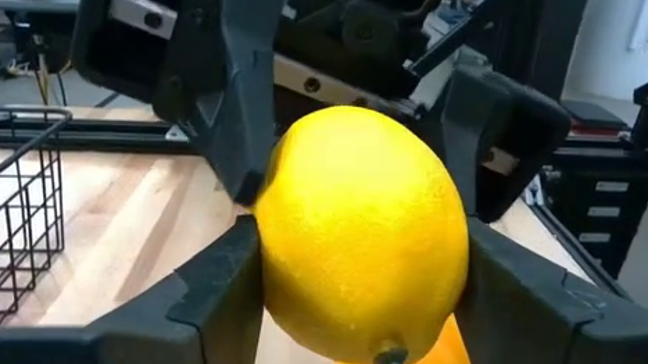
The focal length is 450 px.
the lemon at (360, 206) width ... 4.5 cm
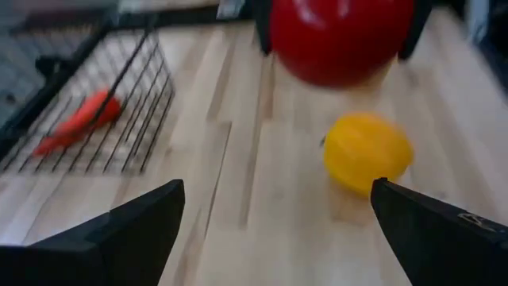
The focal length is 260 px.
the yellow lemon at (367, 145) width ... 7.7 cm
